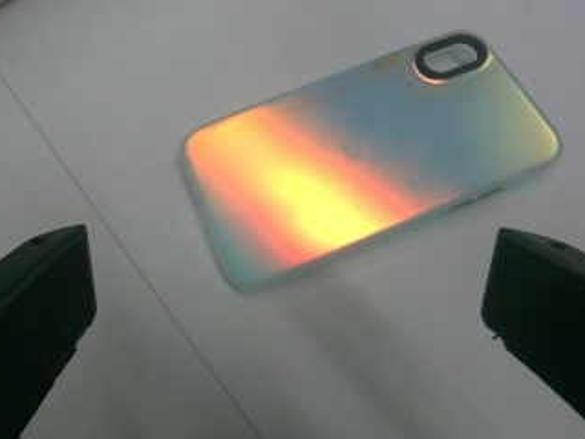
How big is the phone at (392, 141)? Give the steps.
Physical size ≈ 15.3 cm
Opposite edges: (202, 218), (521, 90)
Apparent size = √((521 − 202)² + (218 − 90)²) = 344 px
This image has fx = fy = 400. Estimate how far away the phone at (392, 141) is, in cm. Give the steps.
Distance = focal length × physical size / apparent size = 400 × 15.3 / 344 = 17.8 cm
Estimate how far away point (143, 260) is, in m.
0.166
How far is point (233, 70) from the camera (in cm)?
19.1
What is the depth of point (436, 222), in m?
0.162
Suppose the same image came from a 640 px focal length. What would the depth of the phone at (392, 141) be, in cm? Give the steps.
Distance = focal length × physical size / apparent size = 640 × 15.3 / 344 = 28.5 cm
